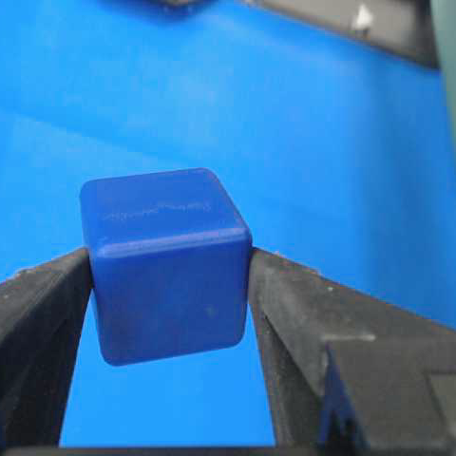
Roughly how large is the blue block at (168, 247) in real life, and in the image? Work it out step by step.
Actual size ≈ 4.9 cm
Edge pixels: (158, 172), (184, 354)
Apparent size = √((184 − 158)² + (354 − 172)²) = 184 px
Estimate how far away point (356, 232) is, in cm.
43.3
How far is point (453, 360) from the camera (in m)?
0.08
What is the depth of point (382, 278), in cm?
42.2
